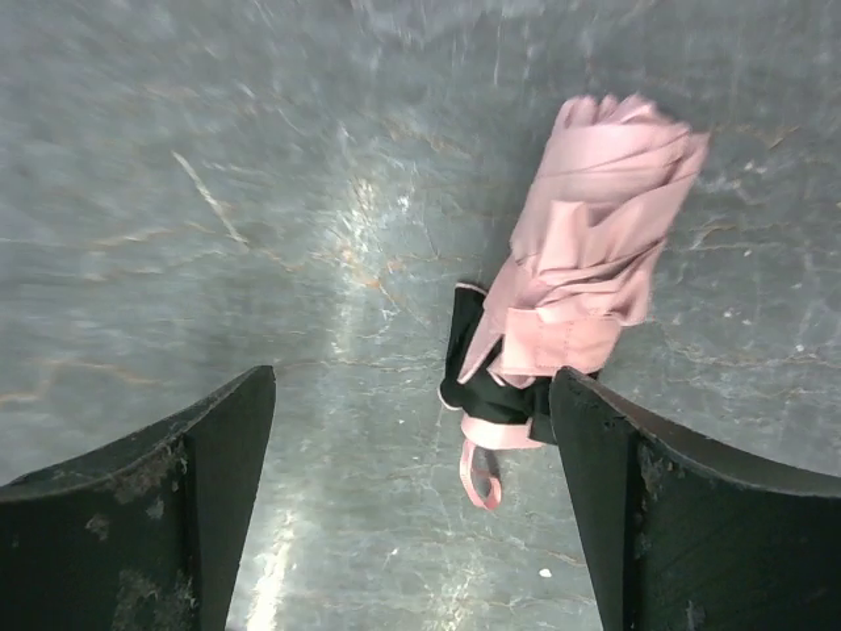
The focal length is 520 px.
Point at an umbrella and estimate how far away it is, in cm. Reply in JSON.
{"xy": [591, 263], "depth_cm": 22.2}
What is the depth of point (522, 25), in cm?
25.0
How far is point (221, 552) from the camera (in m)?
0.108
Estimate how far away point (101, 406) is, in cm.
35.3
